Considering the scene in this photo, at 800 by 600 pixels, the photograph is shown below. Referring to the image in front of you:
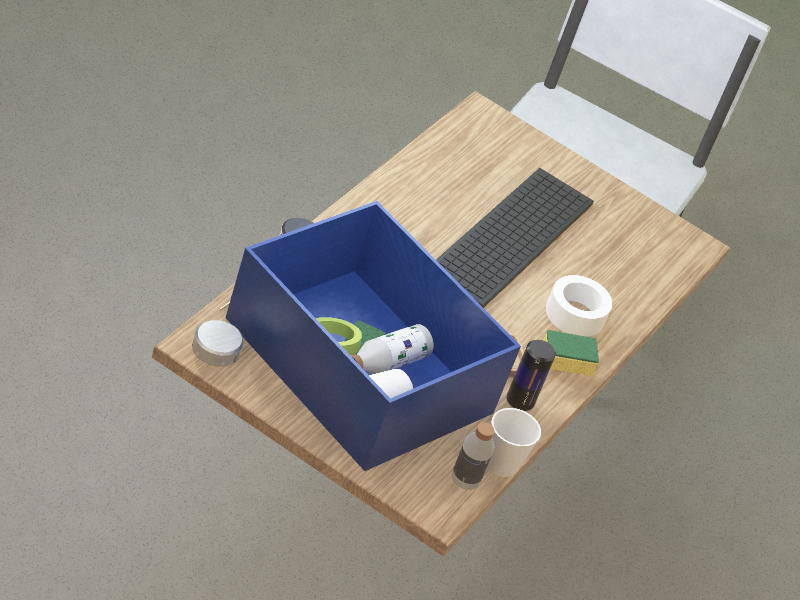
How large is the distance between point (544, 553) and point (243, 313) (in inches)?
43.38

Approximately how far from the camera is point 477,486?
3.871 meters

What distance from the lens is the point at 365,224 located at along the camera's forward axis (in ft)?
13.446

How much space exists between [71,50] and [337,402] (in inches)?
79.60

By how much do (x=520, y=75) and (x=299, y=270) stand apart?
204.2cm

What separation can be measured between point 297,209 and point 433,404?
5.239 ft

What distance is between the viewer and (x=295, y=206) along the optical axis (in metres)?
5.358

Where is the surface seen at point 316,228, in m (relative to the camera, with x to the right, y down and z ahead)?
(-0.146, -0.125, 3.998)

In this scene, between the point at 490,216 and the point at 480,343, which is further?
the point at 490,216

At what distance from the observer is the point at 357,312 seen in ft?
13.476

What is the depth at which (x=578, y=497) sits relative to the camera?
4.906 m

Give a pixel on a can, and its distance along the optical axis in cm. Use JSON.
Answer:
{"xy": [217, 343], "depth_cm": 391.3}

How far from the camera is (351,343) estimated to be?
12.919ft

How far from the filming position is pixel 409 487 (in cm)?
383.3

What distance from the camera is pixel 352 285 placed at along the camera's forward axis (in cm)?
415.6

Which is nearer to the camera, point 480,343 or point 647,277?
point 480,343

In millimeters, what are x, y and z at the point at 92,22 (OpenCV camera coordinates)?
(-762, -688, 5666)

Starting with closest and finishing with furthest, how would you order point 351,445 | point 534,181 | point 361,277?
point 351,445
point 361,277
point 534,181

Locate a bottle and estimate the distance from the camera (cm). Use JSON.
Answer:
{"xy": [395, 349], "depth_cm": 394.5}
